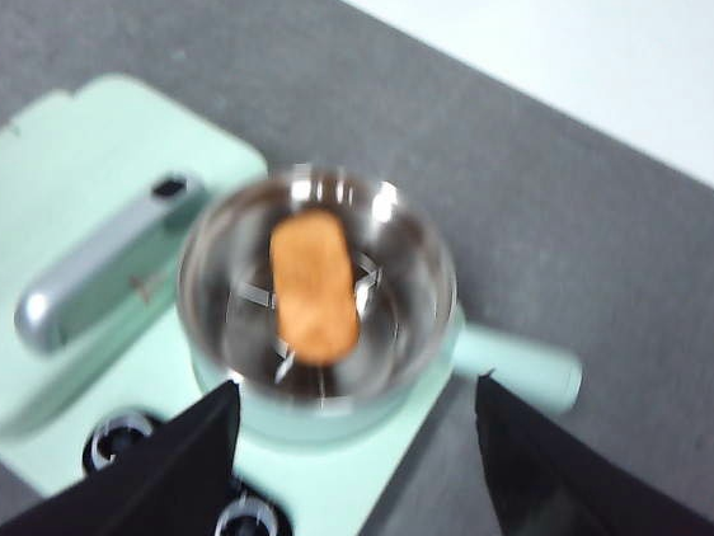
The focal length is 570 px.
What's the z-distance of the surface at (605, 159) from the camera? Roughly is fine. Don't use digits.
=> Sixty centimetres.
Is the surface at (705, 66) or the surface at (473, 483) the nearer one?
=> The surface at (473, 483).
Estimate depth: the surface at (513, 104). Roughly is fine. Don't use digits.
=> Sixty-three centimetres.
What distance separates the surface at (568, 201) from the camera? Roughly is fine. Don't use digits.
=> Fifty-six centimetres.
between the surface at (243, 27) and the surface at (550, 333) which is further from camera
=> The surface at (243, 27).
